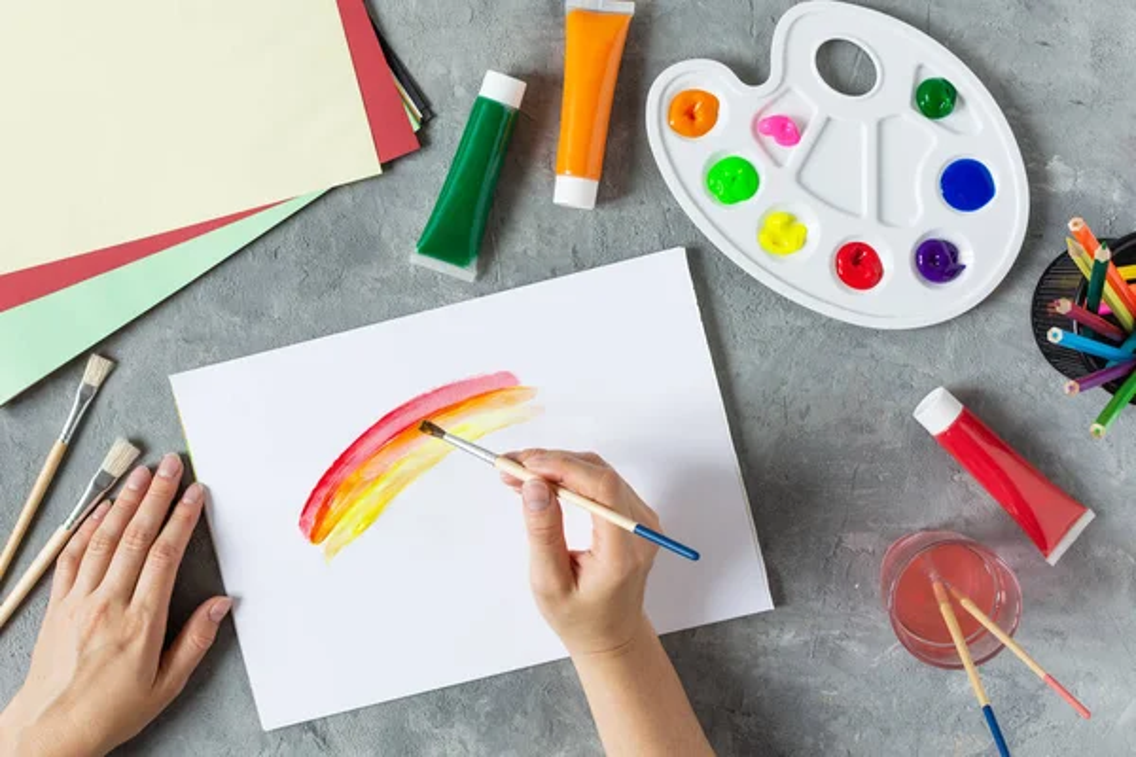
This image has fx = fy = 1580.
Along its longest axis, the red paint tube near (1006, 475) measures 115 mm.
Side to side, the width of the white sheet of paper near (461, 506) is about 207 mm.
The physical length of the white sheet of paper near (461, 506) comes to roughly 293 mm.
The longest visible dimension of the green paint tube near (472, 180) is 114 mm.
